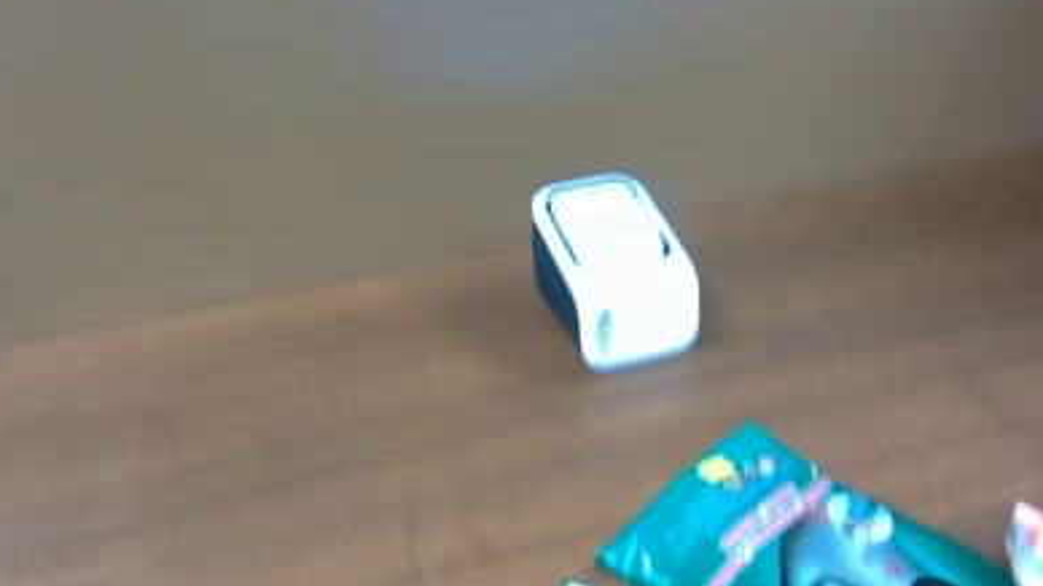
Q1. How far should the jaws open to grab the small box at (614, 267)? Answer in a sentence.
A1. I'd estimate 10.7 centimetres.

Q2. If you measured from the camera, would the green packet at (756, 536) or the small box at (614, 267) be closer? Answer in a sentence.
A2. The green packet is closer.

